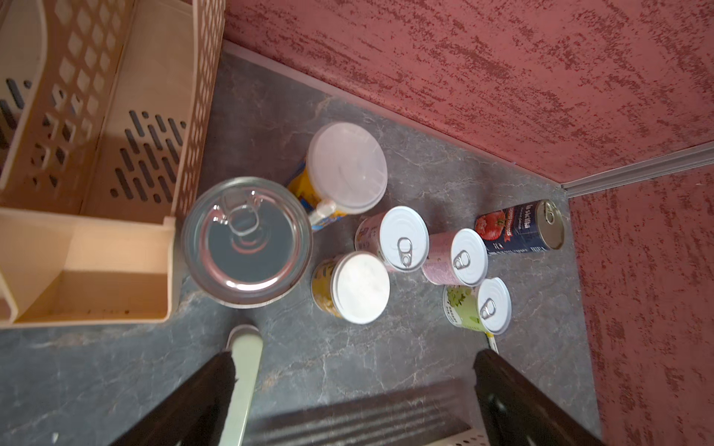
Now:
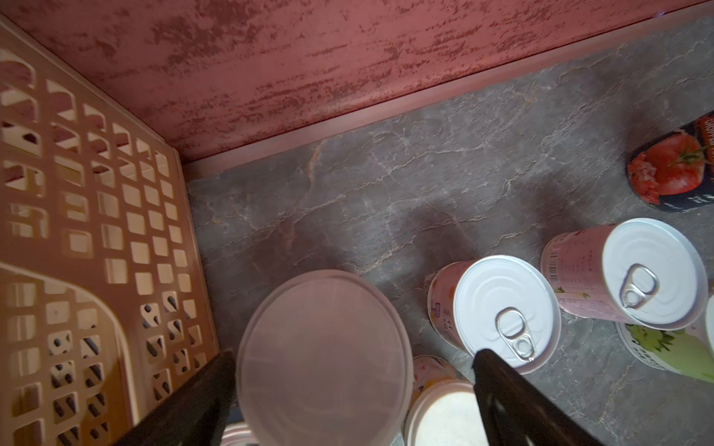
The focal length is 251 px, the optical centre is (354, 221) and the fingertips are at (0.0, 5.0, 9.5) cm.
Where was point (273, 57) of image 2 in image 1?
[341, 22]
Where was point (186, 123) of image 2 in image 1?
[252, 11]
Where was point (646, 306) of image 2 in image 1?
[462, 270]
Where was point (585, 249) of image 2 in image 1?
[446, 236]
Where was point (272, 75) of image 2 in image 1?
[332, 31]
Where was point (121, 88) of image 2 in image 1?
out of view
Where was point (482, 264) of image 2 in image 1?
[401, 210]
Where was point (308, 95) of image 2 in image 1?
[339, 62]
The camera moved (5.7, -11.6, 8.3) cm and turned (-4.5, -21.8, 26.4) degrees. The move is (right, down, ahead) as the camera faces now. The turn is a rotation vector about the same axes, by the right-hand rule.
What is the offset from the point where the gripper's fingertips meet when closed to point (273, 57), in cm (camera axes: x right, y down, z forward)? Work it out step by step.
In image 1: (341, 22)
Lens distortion: small, but non-square pixels can throw off triangulation
Depth ~ 20.5 cm
Right of the camera ~ -6.7 cm
Down from the camera ~ -12.6 cm
From the fingertips = (right, down, depth) - fingertips = (-6.7, -12.6, 20.5) - (0.0, 5.0, 9.5) = (-6.7, -17.6, 11.0) cm
Would the fingertips close on that exact spot? no
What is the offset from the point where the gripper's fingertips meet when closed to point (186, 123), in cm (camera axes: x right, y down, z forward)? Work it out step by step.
In image 1: (252, 11)
Lens distortion: small, but non-square pixels can throw off triangulation
Depth ~ 23.7 cm
Right of the camera ~ -15.9 cm
Down from the camera ~ -8.7 cm
From the fingertips = (right, down, depth) - fingertips = (-15.9, -8.7, 23.7) - (0.0, 5.0, 9.5) = (-15.9, -13.7, 14.2) cm
Would the fingertips close on that exact spot? no
